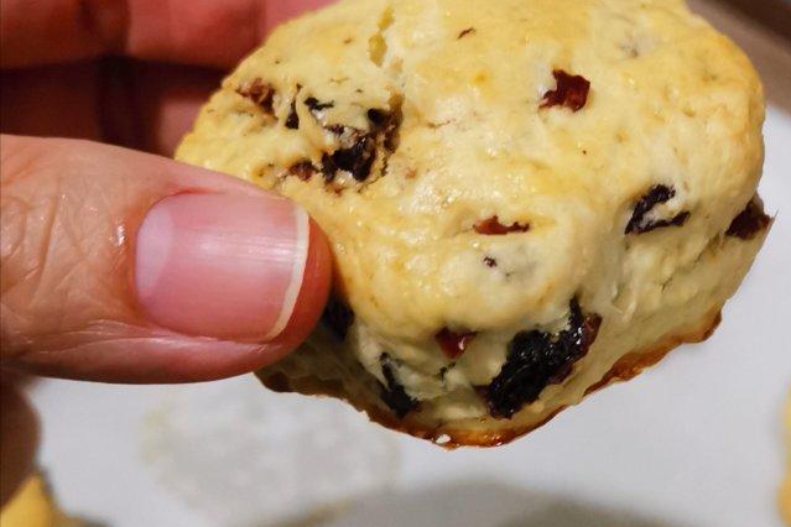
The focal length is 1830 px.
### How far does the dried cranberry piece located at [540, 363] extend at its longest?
11 millimetres

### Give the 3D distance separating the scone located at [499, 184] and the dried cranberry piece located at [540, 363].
14 millimetres

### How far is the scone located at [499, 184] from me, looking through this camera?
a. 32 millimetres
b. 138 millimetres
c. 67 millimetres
b

